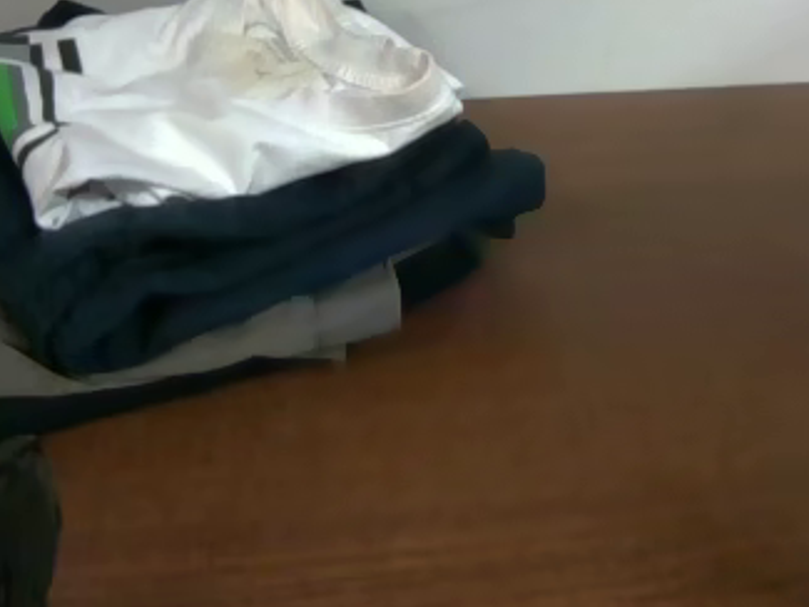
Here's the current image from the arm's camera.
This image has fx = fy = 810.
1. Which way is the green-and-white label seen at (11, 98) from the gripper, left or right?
Left, that's it.
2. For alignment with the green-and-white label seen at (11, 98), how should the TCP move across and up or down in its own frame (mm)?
Move the gripper 218 millimeters to the left and 61 millimeters down.
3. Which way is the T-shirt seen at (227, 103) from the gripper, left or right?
Left, that's it.
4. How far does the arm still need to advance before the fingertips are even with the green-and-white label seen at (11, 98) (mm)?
That'd be 304 millimeters.
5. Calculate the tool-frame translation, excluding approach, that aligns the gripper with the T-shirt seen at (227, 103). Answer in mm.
The in-plane displacement from the gripper axis to the T-shirt seen at (227, 103) amounts to 114 millimeters to the left and 67 millimeters down.
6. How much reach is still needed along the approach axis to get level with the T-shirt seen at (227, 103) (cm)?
Close to 31.2 centimeters.
